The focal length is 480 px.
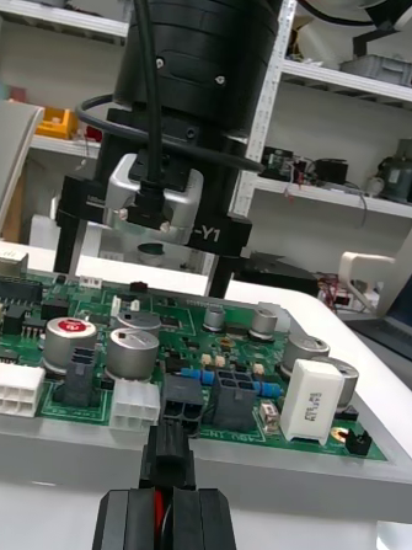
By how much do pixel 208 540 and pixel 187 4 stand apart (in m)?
0.245

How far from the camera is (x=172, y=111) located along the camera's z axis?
25.7cm

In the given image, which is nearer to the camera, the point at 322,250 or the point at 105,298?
the point at 105,298

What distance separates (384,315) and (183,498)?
191.6cm

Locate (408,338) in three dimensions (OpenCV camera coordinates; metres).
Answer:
(0.681, 0.217, 1.658)

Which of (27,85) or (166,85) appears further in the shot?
(27,85)

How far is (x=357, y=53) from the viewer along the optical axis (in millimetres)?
2785

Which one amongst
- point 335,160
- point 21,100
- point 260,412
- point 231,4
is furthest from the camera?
point 335,160

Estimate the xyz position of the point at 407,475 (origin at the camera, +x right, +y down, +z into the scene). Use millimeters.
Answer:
(63, 63, 152)

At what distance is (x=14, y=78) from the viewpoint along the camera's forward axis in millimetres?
2745

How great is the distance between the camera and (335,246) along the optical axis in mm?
3311

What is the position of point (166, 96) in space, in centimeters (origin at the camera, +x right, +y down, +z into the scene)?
(-2.1, -9.3, 25.2)

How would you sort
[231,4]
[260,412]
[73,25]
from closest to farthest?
[260,412] < [231,4] < [73,25]

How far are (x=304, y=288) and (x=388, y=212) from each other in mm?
646

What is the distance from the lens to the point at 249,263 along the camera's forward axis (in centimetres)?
302.5

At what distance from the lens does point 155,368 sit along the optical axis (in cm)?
19.5

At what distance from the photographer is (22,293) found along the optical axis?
0.750 feet

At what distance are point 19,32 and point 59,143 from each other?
2.727 ft

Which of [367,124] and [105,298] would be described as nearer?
[105,298]

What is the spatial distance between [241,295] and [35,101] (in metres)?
2.466

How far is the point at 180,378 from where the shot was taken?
16.0 cm

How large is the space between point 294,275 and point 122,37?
1.625 metres

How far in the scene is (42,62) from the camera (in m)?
2.746
